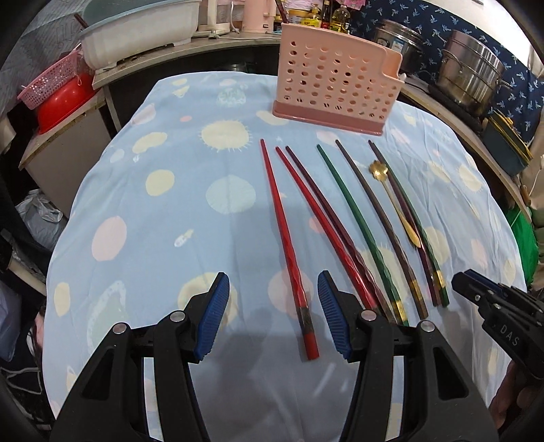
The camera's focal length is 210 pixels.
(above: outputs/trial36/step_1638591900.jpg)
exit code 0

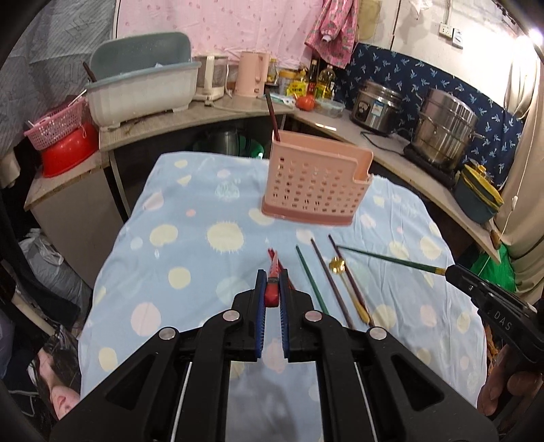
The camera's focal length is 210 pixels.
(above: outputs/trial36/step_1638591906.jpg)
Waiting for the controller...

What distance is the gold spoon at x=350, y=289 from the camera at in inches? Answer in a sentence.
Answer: From the lens, the gold spoon at x=350, y=289 is about 11.9 inches away.
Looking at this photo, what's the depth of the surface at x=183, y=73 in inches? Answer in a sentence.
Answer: The estimated depth of the surface at x=183, y=73 from the camera is 20.3 inches.
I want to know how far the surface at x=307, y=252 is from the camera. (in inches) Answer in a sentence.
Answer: The range from the camera to the surface at x=307, y=252 is 13.6 inches.
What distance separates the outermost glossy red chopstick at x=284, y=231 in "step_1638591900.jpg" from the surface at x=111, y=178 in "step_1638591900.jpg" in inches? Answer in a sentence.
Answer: From the outermost glossy red chopstick at x=284, y=231 in "step_1638591900.jpg" to the surface at x=111, y=178 in "step_1638591900.jpg" it is 8.4 inches.
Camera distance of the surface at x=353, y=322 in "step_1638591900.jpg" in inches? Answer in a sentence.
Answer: Measured from the camera, the surface at x=353, y=322 in "step_1638591900.jpg" is 2.9 inches away.
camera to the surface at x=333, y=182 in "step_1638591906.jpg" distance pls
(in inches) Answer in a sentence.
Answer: Along the camera's viewing axis, the surface at x=333, y=182 in "step_1638591906.jpg" is 13.3 inches out.
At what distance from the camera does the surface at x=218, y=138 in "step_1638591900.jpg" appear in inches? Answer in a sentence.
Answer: The camera sees the surface at x=218, y=138 in "step_1638591900.jpg" at a depth of 9.5 inches.
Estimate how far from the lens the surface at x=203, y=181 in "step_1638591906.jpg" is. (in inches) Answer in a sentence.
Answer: The surface at x=203, y=181 in "step_1638591906.jpg" lies at roughly 16.6 inches from the camera.
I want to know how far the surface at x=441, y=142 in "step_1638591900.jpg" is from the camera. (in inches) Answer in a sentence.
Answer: The surface at x=441, y=142 in "step_1638591900.jpg" sits 12.3 inches from the camera.
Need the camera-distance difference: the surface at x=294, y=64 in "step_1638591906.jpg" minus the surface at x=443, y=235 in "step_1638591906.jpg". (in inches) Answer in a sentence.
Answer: From the viewpoint, the surface at x=294, y=64 in "step_1638591906.jpg" is farther than the surface at x=443, y=235 in "step_1638591906.jpg" by approximately 16.4 inches.
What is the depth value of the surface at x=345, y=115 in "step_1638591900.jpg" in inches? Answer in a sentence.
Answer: The surface at x=345, y=115 in "step_1638591900.jpg" has a depth from the camera of 10.7 inches.
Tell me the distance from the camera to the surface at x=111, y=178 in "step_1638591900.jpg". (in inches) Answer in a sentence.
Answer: The depth of the surface at x=111, y=178 in "step_1638591900.jpg" is 7.6 inches.
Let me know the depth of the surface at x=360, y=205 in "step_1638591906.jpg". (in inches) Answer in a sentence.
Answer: The distance between the camera and the surface at x=360, y=205 in "step_1638591906.jpg" comes out to 18.1 inches.
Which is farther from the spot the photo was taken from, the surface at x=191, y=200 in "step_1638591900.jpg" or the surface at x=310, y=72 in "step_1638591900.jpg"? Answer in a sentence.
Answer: Comparing how far the surface at x=191, y=200 in "step_1638591900.jpg" and the surface at x=310, y=72 in "step_1638591900.jpg" are from the camera, the farther is the surface at x=310, y=72 in "step_1638591900.jpg".
